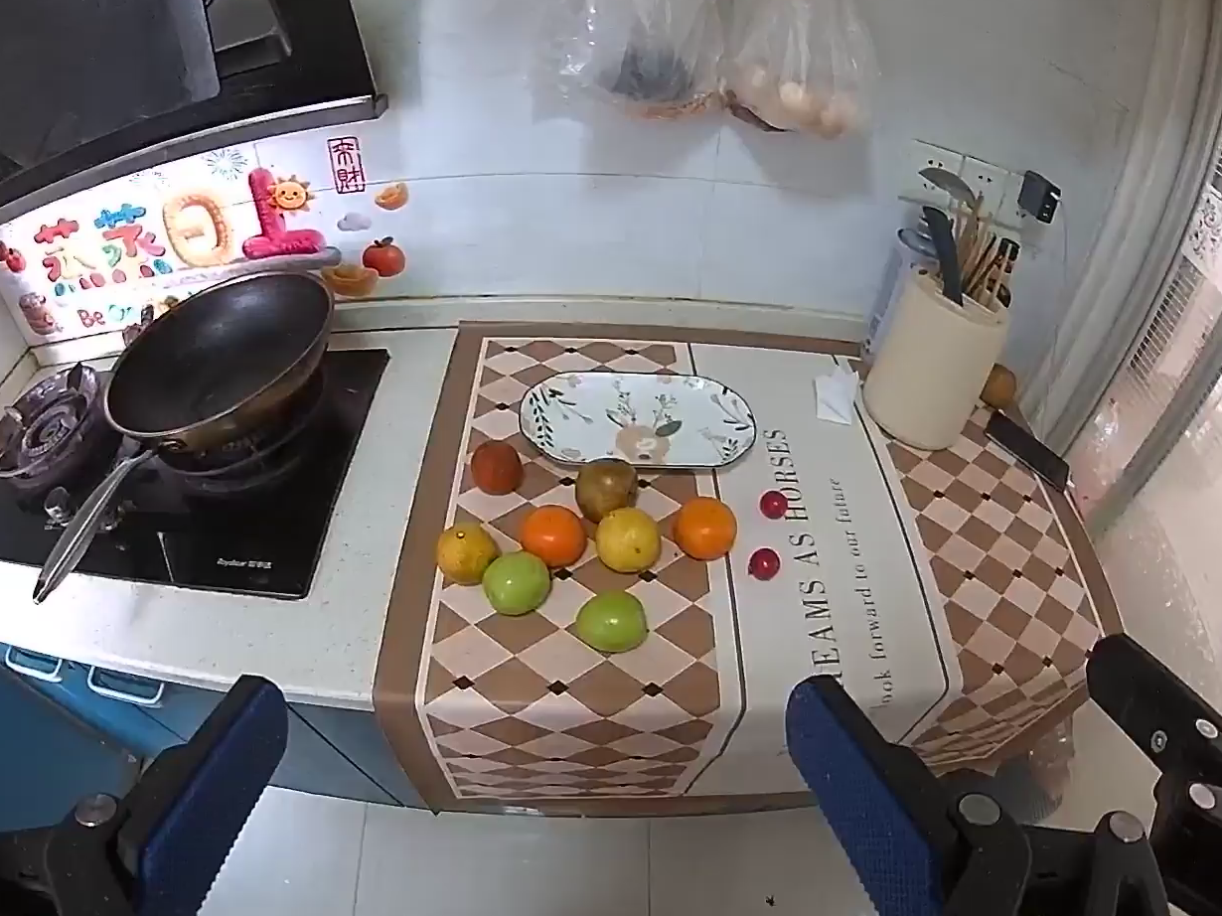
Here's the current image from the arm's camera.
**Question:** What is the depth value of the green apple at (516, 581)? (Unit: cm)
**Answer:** 54.3 cm

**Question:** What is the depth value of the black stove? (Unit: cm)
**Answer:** 64.6 cm

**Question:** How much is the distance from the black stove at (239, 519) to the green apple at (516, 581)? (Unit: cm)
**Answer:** 34.3 cm

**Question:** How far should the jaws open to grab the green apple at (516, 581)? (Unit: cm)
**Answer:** 6.0 cm

